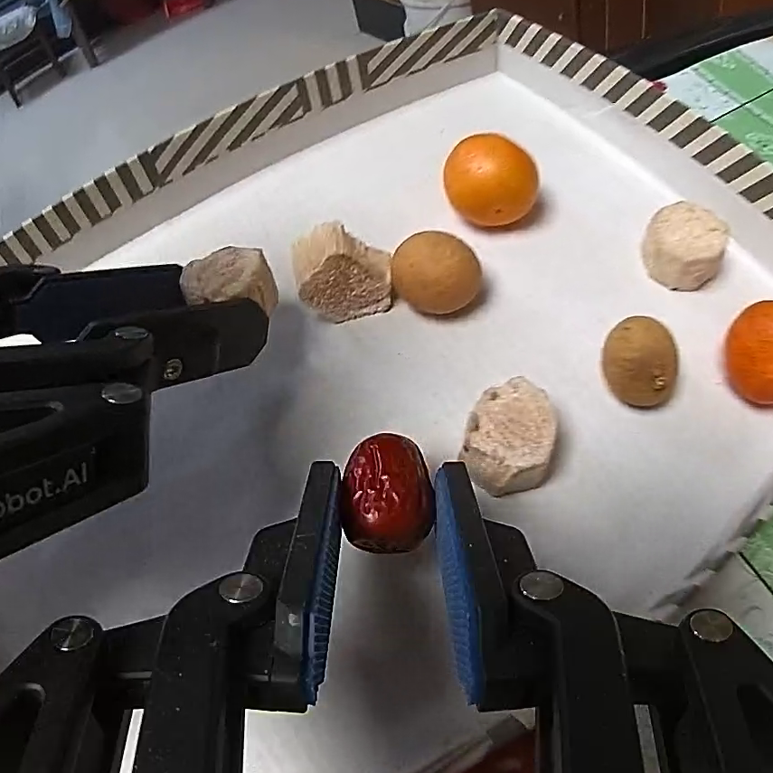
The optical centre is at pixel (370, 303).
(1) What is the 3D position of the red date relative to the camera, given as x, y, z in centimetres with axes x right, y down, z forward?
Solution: 0.2, 3.3, 11.6
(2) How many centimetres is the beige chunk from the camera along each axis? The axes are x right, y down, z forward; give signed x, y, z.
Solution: 3.4, 2.4, 13.6
